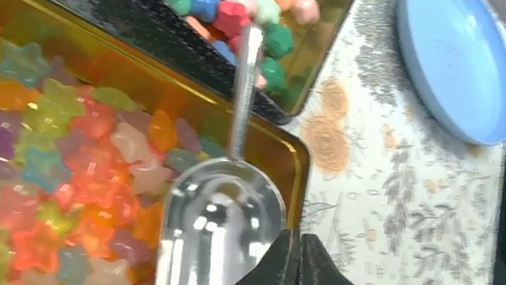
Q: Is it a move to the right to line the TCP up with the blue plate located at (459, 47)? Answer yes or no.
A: Yes.
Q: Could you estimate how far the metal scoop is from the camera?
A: 23.3 cm.
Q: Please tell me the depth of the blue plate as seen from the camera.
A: 51.8 cm.
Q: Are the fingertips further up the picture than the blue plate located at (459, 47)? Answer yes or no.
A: No.
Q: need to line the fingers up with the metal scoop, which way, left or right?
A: Left.
